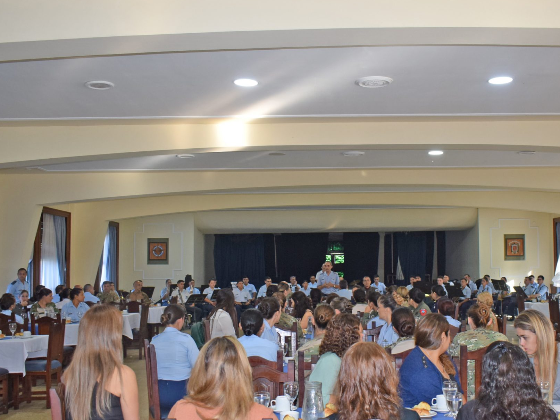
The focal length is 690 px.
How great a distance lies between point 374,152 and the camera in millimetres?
9485

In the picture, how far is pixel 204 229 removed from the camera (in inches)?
734

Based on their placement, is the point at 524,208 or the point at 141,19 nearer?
the point at 141,19

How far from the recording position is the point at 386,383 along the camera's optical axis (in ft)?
9.05

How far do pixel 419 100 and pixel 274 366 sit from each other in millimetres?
3199

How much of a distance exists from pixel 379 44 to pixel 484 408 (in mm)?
2518

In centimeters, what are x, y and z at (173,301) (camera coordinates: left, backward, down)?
(191, -1250, 165)

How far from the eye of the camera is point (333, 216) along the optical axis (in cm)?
1785

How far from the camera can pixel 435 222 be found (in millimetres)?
17557

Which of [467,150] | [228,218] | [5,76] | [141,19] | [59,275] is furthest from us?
[228,218]

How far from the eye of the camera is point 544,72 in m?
5.32

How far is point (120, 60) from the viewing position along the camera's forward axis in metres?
5.15

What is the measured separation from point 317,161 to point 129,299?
5.56 meters

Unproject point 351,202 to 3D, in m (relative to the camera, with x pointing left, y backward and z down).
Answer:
(-1.57, -15.08, -0.15)

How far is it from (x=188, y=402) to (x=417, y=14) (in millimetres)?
2486

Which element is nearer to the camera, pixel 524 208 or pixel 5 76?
pixel 5 76

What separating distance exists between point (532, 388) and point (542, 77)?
3.65 meters

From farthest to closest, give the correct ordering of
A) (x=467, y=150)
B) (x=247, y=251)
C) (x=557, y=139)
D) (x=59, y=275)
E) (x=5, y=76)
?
(x=247, y=251) > (x=59, y=275) > (x=467, y=150) > (x=557, y=139) > (x=5, y=76)

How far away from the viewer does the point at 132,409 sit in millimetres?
3195

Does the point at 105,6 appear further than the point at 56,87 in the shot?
No

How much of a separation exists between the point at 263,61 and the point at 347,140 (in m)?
2.70

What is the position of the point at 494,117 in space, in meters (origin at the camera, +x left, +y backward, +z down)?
(-2.24, -7.12, -0.97)

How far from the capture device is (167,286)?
15.0m
